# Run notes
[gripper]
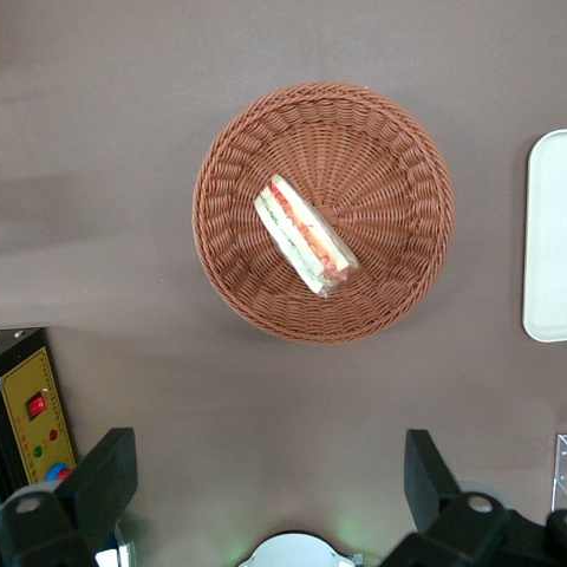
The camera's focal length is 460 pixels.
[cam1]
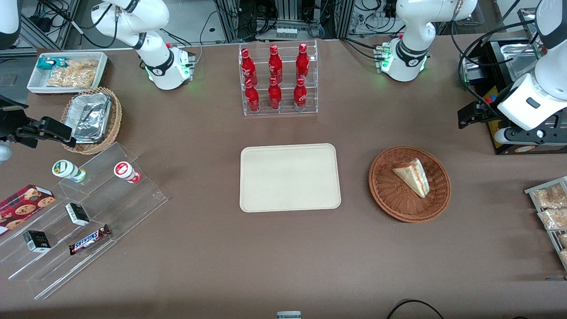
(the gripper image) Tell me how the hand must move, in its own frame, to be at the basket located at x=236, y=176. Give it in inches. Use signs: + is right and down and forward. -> (-2.7, -4.8, 15.8)
